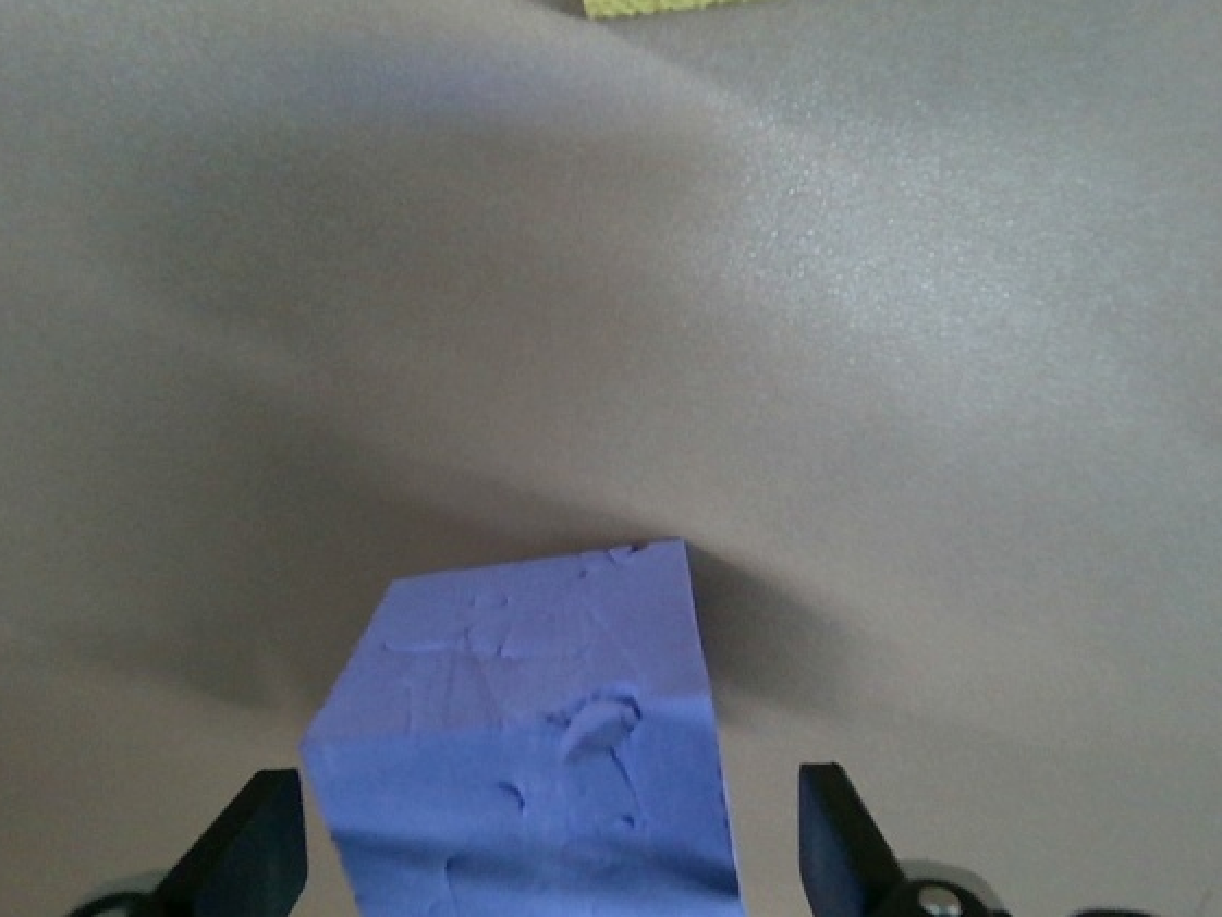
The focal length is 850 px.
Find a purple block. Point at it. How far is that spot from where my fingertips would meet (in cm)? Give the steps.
Where the fingertips would meet: pixel (553, 776), depth ~ 16.4 cm
Purple block: pixel (512, 748), depth ~ 12.0 cm
Forward = object depth - fingertip depth = 12.0 - 16.4 = -4.4 cm
Right of the fingertips ~ -0.3 cm
Down from the fingertips ~ -2.0 cm
Total distance = sqrt(forward**2 + right**2 + down**2) = sqrt((-4.4)**2 + (-0.3)**2 + (-2.0)**2) = 4.8 cm
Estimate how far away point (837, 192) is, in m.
0.15
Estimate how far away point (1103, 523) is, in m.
0.17
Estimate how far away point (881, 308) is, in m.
0.16
